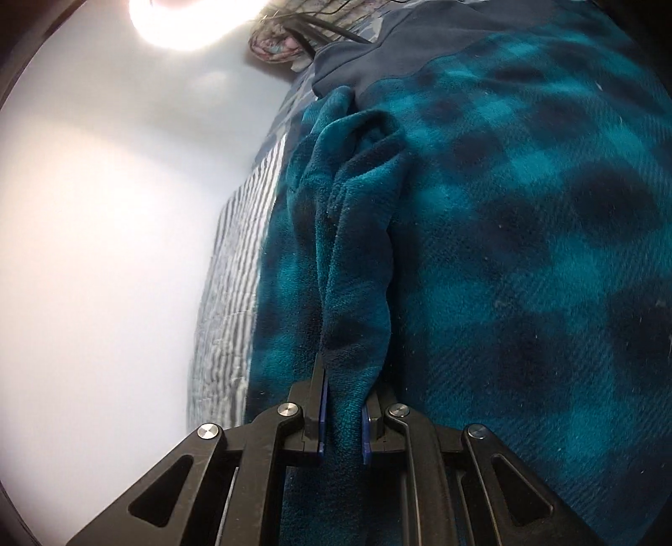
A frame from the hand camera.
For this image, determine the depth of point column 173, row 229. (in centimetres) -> About 44.3 centimetres.
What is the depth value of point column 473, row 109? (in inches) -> Somewhere near 4.9 inches.
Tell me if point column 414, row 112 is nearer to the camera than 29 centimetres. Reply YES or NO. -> YES.
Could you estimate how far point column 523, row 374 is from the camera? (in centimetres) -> 8.4 centimetres, roughly.
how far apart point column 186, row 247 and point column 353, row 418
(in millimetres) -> Just about 505 millimetres.
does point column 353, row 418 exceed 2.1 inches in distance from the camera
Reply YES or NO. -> YES.
